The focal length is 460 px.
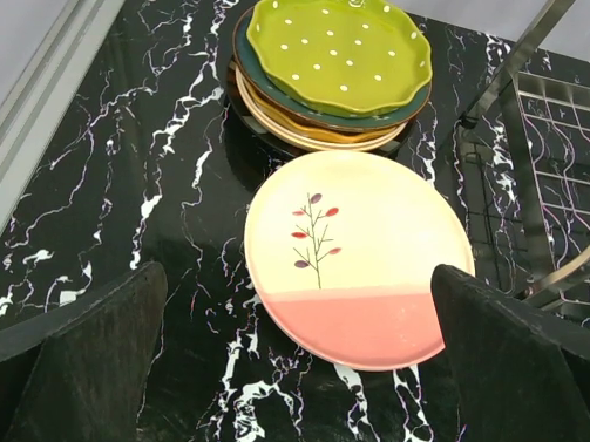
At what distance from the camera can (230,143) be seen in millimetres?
491

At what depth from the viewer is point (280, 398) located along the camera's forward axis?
37.7cm

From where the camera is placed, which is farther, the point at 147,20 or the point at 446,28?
the point at 446,28

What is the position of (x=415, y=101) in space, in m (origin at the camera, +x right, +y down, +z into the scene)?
(0.122, -0.121, 0.458)

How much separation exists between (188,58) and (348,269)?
322mm

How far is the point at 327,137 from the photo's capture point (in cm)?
44.4

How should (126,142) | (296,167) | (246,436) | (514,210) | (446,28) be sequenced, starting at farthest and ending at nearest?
1. (446,28)
2. (514,210)
3. (126,142)
4. (296,167)
5. (246,436)

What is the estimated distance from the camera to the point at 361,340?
0.372 m

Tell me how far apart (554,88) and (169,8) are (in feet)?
1.612

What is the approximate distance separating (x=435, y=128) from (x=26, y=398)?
549 mm

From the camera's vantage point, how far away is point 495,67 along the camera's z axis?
0.639m

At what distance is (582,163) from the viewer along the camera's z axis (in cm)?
57.6

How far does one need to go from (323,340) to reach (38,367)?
0.299 metres

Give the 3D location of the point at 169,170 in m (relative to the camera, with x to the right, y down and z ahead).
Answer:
(-0.125, -0.051, 0.461)

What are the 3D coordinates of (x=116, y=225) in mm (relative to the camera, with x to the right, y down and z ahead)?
(-163, 4, 424)

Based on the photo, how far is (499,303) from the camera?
106 mm

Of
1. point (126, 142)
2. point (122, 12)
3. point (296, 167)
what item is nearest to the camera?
point (296, 167)

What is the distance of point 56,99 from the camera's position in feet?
1.609

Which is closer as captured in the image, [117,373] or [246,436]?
[117,373]

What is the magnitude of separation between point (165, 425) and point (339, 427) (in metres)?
0.138

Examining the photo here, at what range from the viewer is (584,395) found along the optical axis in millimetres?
69

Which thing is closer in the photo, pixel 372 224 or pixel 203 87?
pixel 372 224

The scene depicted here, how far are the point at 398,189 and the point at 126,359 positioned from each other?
36.8 centimetres
